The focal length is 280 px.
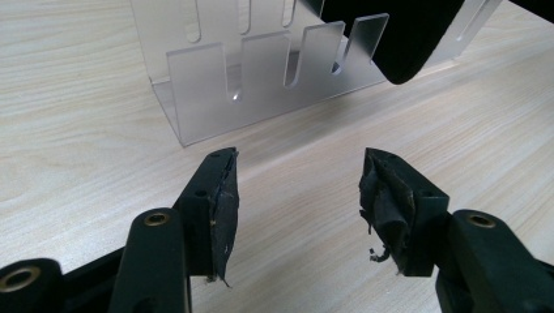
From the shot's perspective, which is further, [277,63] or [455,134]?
[455,134]

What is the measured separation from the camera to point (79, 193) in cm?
15.3

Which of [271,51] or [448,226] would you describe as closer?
[448,226]

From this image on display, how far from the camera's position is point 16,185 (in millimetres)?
150

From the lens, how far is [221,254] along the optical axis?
0.08 meters

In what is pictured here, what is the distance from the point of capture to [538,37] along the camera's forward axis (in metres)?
0.38

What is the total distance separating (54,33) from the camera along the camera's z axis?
22.9 centimetres

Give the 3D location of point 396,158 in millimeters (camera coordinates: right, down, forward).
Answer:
(41, 1, 96)

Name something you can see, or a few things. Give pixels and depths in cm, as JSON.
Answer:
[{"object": "cap", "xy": [392, 33], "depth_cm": 18.5}, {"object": "rack", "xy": [261, 78], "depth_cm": 16.4}]

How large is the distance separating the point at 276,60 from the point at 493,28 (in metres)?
0.38

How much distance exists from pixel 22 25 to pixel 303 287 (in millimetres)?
293

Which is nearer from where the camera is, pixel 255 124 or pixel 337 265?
pixel 337 265

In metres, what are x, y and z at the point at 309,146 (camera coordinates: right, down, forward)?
(0.022, -0.007, 0.198)

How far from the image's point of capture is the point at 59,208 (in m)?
0.15

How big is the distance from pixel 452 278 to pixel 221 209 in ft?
0.20

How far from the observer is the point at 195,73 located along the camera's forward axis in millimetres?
137

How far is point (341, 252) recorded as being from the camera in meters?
0.16

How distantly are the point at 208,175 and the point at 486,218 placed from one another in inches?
2.89
